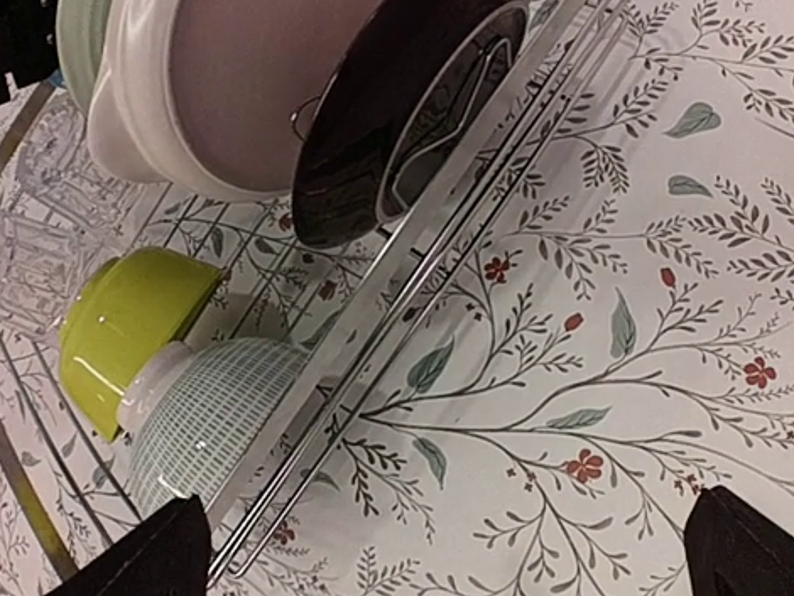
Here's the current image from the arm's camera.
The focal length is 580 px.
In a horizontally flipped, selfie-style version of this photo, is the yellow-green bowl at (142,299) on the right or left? Right.
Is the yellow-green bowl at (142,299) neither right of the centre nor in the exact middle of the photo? Yes.
